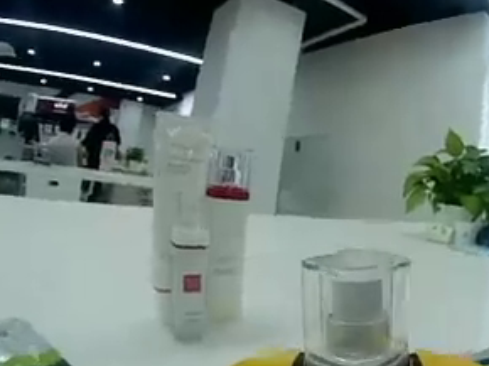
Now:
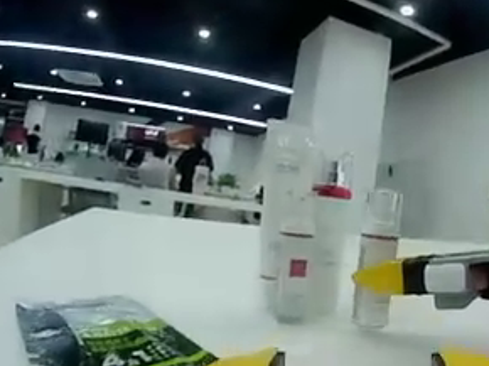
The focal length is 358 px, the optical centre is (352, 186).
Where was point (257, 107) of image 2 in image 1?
[166, 77]
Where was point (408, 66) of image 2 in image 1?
[320, 40]
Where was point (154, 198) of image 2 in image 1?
[62, 177]
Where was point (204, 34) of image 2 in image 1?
[118, 2]
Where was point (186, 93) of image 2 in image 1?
[97, 63]
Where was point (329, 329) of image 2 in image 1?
[231, 348]
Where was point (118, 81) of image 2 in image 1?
[31, 51]
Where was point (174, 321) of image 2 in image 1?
[68, 351]
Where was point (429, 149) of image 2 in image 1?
[338, 124]
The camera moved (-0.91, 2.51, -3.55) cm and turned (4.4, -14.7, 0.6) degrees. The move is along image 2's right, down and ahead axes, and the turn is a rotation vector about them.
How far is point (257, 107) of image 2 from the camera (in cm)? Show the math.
Same point in image 1: (166, 77)
Lens distortion: too large to triangulate
Depth by eye ≈ 519.5 cm
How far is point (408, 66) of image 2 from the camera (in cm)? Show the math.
Same point in image 1: (320, 40)
Lens distortion: too large to triangulate
Depth by eye ≈ 382.2 cm
